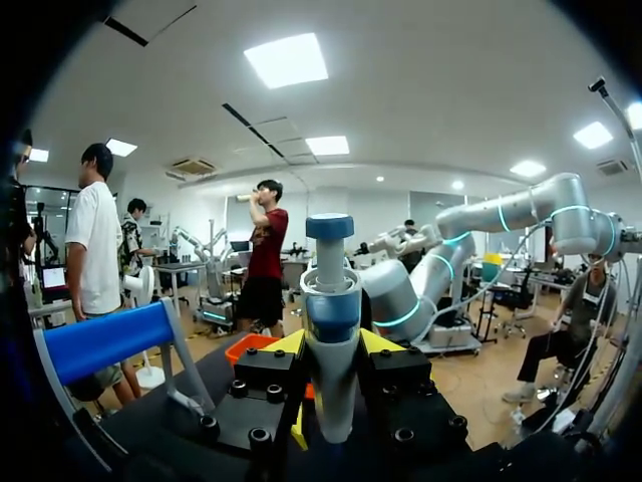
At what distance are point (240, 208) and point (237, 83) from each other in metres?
4.830

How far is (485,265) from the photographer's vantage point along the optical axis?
2157 millimetres

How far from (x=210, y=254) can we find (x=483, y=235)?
6244 mm

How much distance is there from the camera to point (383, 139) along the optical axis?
272.7 centimetres

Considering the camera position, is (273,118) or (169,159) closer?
(273,118)

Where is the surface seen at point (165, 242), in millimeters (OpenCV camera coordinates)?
(-3819, -201, 3819)

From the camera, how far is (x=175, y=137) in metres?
2.083

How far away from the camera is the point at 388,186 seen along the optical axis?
4.852 metres

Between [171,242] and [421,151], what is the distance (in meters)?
3.986

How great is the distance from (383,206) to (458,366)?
419.3 centimetres

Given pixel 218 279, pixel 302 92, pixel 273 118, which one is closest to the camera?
pixel 302 92

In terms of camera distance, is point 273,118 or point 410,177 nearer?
point 273,118

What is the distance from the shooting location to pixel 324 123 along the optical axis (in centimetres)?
235.2

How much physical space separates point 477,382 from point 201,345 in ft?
9.111

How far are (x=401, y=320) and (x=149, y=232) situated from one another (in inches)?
202.10

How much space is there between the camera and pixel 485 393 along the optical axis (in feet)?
3.556

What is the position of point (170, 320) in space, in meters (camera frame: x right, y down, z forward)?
(-0.288, 0.125, 0.287)

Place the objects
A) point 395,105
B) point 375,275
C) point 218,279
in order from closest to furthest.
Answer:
1. point 375,275
2. point 395,105
3. point 218,279

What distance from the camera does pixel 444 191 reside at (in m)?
4.736

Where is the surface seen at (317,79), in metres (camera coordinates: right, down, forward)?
(-0.120, -1.541, 1.457)

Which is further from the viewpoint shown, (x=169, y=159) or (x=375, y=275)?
(x=169, y=159)

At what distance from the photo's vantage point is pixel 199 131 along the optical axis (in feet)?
6.984

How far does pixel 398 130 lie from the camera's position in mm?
2414
